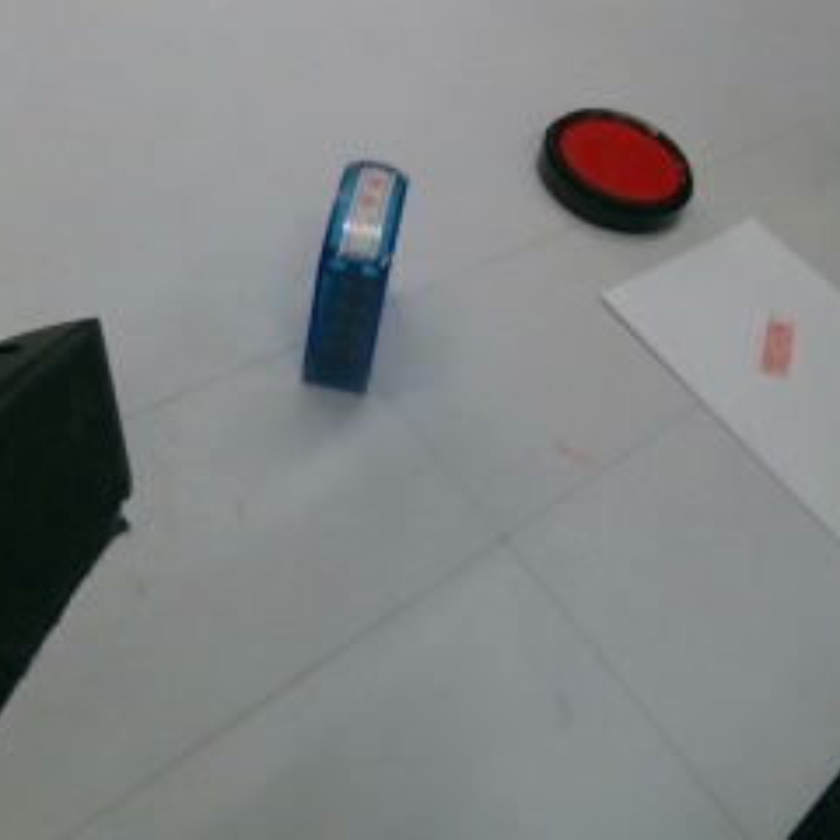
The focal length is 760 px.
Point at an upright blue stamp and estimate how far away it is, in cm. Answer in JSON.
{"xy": [355, 274], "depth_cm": 21.2}
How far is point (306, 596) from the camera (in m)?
0.20
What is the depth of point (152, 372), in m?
0.23
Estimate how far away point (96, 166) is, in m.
0.28
